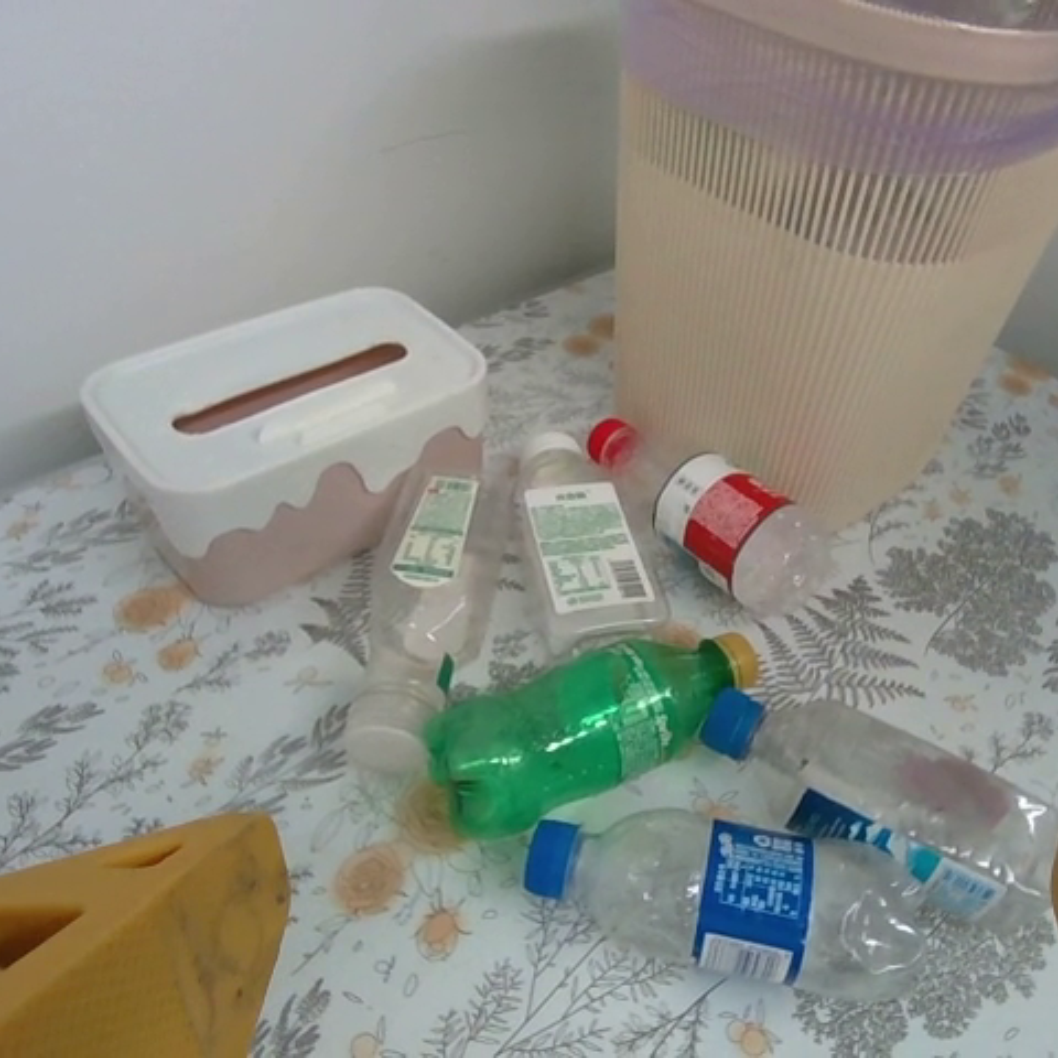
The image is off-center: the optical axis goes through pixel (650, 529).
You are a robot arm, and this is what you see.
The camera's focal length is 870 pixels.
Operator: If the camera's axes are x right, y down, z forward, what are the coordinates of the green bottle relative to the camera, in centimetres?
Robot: (-4.9, 9.2, 36.6)
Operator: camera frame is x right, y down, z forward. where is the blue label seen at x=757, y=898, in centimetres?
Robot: (4.0, 14.0, 32.8)
